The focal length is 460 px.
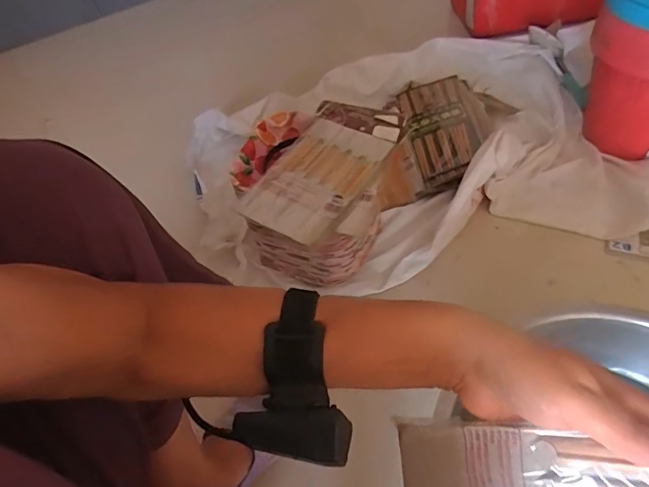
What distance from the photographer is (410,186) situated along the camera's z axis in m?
0.827

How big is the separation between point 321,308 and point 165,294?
96 millimetres

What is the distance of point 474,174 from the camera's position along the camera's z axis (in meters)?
0.721

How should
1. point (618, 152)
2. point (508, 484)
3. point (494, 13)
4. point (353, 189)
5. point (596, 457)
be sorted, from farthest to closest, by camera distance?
point (494, 13), point (618, 152), point (353, 189), point (508, 484), point (596, 457)

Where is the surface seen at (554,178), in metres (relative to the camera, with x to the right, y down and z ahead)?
(0.421, -0.117, 0.828)

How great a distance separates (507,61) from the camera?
40.62 inches

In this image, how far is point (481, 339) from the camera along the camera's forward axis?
256 millimetres

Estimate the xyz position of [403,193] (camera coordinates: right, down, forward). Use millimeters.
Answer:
(140, -86, 816)

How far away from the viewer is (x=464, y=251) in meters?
0.761

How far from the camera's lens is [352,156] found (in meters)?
0.630

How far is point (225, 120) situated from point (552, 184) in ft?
2.074

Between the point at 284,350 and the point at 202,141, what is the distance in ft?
2.560

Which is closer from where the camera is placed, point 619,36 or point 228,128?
point 619,36

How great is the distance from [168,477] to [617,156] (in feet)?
2.960

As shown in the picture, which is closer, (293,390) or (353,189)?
(293,390)

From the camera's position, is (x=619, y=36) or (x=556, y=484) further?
(x=619, y=36)

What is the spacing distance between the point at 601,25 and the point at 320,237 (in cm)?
63.5

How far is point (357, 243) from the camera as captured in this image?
0.674m

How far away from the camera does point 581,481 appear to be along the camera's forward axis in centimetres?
24.7

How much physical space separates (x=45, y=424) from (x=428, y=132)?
0.780m

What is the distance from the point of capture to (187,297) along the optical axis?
0.289 meters

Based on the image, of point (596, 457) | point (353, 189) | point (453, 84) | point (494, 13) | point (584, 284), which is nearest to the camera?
point (596, 457)

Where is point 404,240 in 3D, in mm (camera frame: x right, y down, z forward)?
(134, -4, 763)
